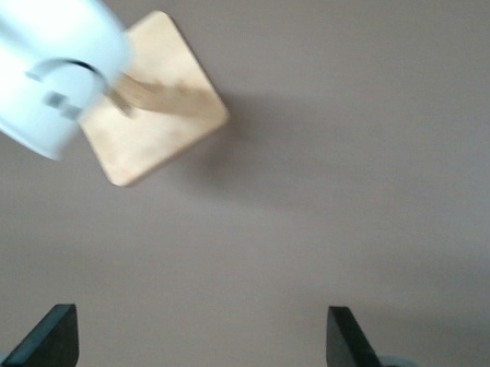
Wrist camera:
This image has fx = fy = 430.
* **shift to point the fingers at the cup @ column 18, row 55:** 10.1 centimetres left, 11.7 centimetres up
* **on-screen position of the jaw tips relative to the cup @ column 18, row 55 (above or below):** below
